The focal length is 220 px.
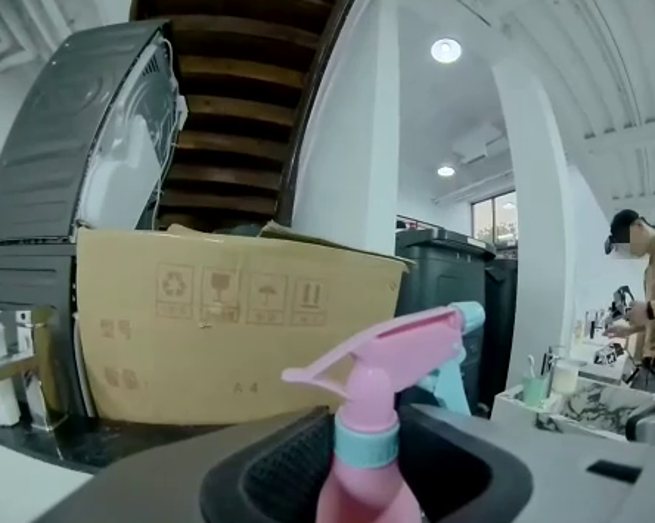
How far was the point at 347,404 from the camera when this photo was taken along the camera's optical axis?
8.1 cm

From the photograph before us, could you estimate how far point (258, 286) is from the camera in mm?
295

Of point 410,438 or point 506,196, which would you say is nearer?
point 410,438

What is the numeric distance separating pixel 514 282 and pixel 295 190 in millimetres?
2129

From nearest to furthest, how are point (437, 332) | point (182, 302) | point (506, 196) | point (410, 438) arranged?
point (410, 438) → point (437, 332) → point (182, 302) → point (506, 196)

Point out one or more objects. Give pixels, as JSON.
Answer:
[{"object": "spray bottle", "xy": [371, 517]}]

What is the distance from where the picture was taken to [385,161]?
26.01 inches

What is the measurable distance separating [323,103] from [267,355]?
195.2 cm

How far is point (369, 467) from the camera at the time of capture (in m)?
0.07

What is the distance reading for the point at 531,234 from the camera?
81.3cm

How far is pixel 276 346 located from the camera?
303 mm

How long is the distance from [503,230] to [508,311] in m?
5.27

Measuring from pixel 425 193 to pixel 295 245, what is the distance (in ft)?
19.75

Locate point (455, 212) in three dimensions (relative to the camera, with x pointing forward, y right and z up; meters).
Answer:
(5.748, 3.564, 1.508)

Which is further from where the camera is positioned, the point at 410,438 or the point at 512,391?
the point at 512,391

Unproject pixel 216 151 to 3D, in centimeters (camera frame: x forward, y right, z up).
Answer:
(165.3, -87.2, 87.3)

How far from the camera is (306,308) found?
31.4cm

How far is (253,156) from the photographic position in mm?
1758
